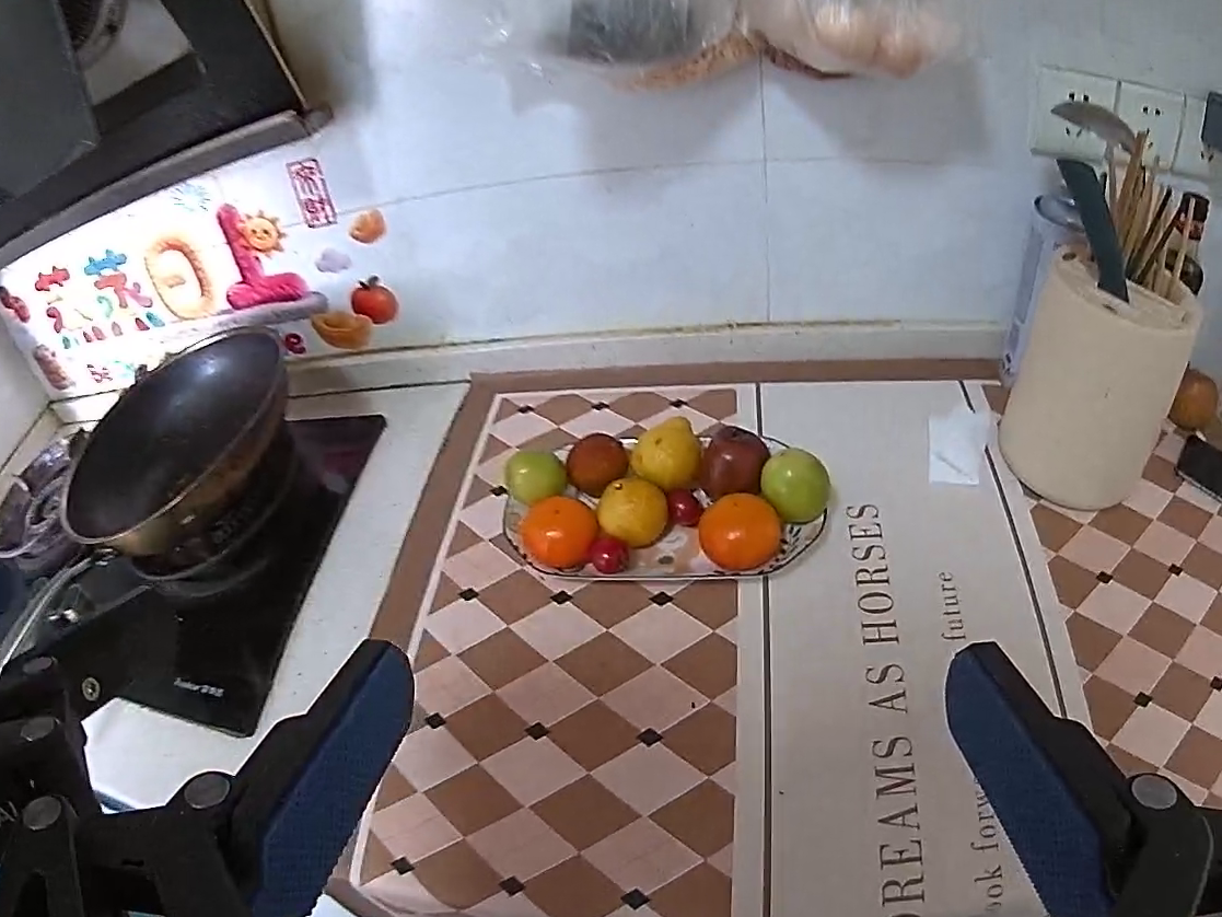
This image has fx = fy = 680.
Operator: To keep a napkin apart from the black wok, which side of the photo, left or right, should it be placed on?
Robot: right
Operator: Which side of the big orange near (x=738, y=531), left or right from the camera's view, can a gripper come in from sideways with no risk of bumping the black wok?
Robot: right
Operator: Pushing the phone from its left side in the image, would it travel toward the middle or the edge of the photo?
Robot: the edge
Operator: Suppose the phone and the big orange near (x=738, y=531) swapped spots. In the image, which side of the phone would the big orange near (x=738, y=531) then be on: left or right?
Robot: right
